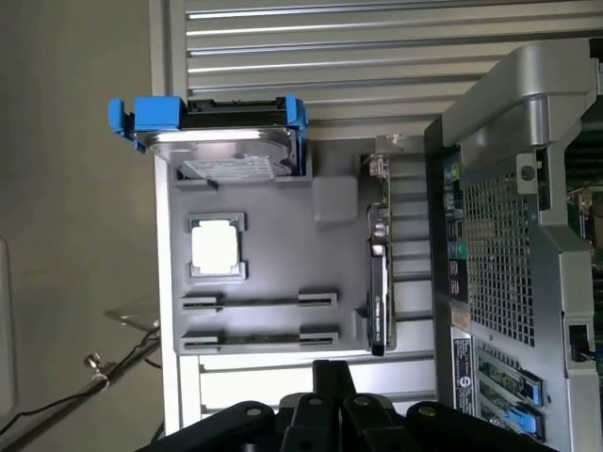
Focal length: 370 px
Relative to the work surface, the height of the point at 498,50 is zero inches.
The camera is fourteen inches above the work surface.
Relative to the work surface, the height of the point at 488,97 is five inches.
